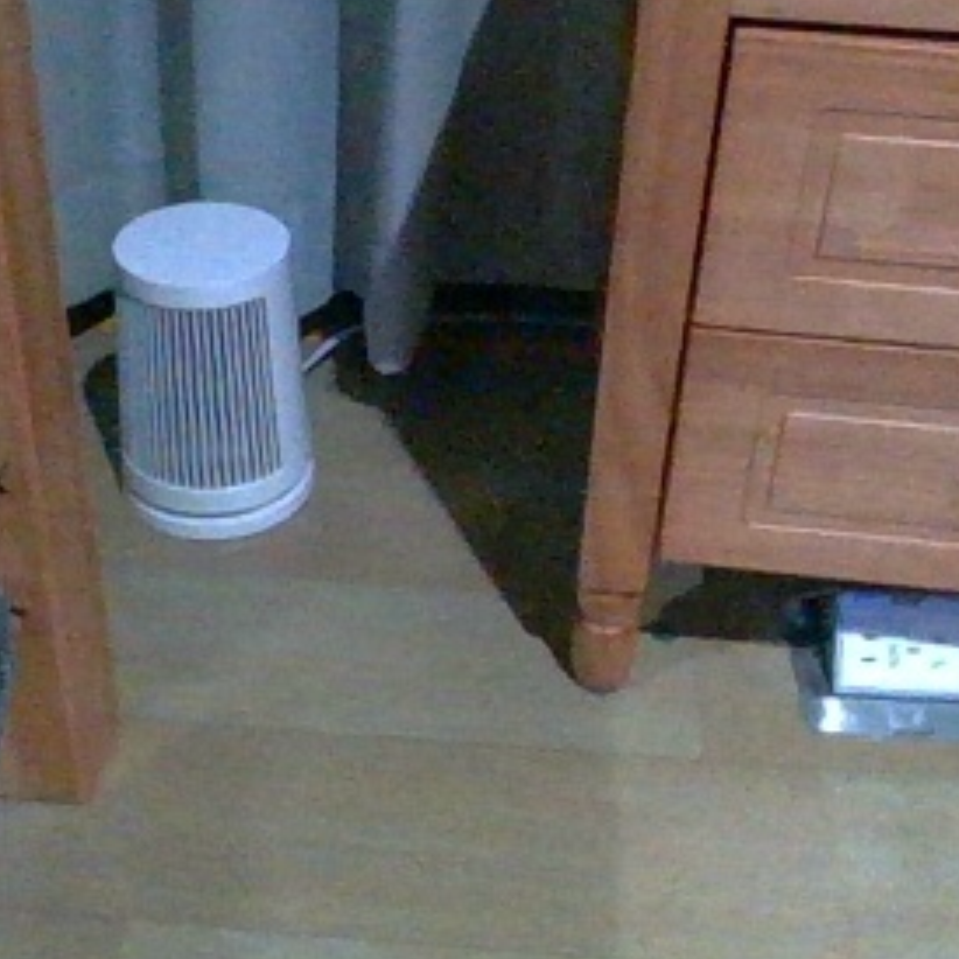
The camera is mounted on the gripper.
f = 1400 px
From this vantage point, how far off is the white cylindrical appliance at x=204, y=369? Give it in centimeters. 86.6
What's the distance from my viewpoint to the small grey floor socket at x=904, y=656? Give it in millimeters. 809
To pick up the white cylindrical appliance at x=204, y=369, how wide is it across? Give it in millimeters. 118
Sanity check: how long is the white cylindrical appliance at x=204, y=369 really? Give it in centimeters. 21.9
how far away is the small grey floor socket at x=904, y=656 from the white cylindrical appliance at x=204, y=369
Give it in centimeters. 45.1
